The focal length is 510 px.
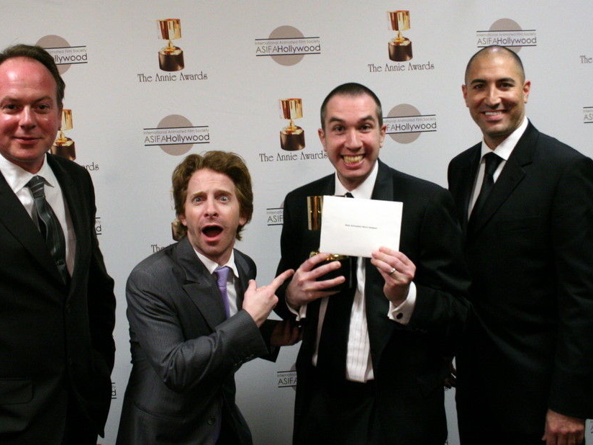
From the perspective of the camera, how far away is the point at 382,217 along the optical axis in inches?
65.2

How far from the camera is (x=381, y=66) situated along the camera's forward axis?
284cm

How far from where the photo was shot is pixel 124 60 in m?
2.69

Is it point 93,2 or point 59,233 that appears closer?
point 59,233

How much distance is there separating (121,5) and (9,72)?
126cm

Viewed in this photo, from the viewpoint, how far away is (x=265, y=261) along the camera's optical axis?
2.86m

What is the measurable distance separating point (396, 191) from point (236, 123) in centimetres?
121

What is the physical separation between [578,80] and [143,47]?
8.03 feet

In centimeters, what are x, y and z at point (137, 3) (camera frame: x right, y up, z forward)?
(-85, 117, 268)

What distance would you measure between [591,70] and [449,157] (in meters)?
0.97

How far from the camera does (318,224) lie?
71.5 inches

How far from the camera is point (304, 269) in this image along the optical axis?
1753 millimetres

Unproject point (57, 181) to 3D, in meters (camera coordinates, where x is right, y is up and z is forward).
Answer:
(-0.88, 0.15, 1.84)

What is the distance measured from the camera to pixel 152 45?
270cm

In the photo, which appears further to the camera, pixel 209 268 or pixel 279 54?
pixel 279 54

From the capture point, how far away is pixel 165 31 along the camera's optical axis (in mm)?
2706

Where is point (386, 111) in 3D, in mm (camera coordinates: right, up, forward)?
(500, 622, 2873)

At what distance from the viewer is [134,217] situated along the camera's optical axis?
9.03 ft

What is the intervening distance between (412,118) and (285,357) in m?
1.54

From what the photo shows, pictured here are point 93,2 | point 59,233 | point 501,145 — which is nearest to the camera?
point 59,233

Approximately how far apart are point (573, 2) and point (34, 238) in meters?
3.06

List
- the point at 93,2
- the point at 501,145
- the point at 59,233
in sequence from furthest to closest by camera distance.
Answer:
1. the point at 93,2
2. the point at 501,145
3. the point at 59,233

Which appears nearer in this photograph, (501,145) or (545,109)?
(501,145)
